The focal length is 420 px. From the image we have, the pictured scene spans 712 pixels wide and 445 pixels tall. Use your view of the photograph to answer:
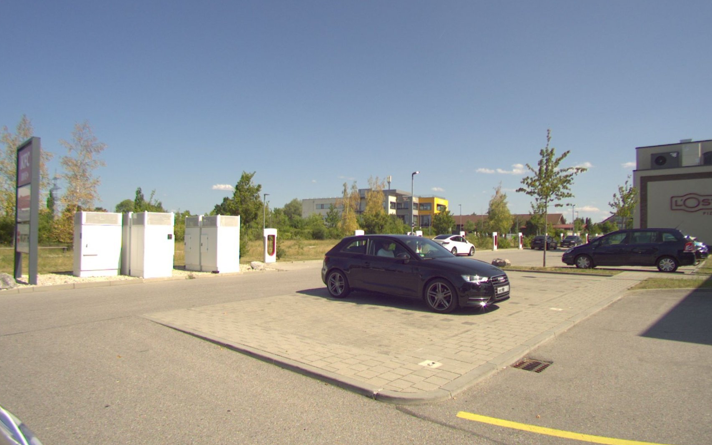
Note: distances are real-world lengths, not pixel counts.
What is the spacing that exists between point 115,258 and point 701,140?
4505 cm

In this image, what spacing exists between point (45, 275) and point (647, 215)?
42102 mm

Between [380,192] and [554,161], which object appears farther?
[380,192]

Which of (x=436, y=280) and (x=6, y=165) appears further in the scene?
(x=6, y=165)

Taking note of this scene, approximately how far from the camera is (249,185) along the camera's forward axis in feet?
98.0

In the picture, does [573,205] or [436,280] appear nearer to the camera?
[436,280]

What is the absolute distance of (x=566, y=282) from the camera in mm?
12758

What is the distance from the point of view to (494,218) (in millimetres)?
67903

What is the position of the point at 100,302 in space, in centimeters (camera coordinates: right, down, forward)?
(-557, 170, 891)

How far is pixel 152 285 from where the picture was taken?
1335 cm

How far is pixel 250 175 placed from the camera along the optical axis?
3087 cm

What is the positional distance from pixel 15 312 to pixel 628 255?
61.5ft

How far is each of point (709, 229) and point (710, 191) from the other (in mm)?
2937

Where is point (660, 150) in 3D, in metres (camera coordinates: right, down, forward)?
(27.71, -6.41, 38.49)

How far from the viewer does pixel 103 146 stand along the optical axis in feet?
99.5

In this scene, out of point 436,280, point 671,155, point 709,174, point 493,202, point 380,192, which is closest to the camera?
point 436,280

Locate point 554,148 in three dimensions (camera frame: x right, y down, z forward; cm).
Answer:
(784, -284, 1660)

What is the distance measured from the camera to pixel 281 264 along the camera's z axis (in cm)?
2191

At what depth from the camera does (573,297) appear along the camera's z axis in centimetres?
893

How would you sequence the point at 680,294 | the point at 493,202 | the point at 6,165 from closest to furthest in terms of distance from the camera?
the point at 680,294
the point at 6,165
the point at 493,202

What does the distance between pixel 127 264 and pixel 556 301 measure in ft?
45.9

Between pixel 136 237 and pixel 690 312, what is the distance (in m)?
15.6

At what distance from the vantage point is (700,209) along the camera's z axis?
1329 inches
